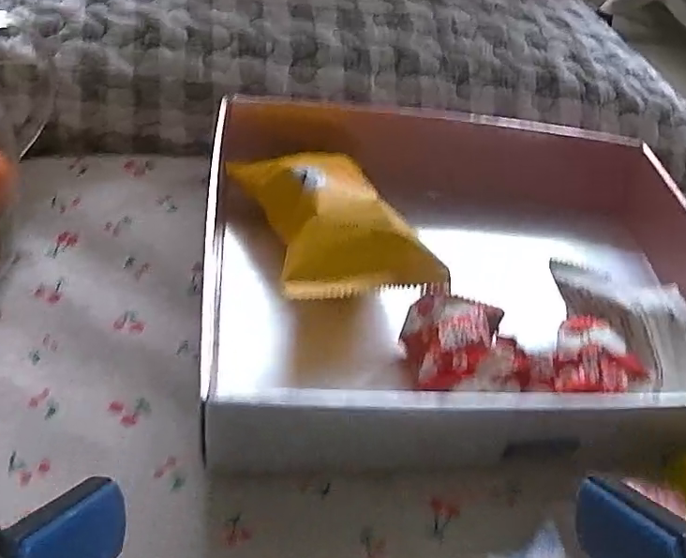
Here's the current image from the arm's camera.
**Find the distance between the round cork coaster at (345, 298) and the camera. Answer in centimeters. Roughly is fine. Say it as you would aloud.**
Not in frame

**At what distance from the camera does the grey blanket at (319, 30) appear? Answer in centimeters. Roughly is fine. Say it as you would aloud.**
Forty centimetres

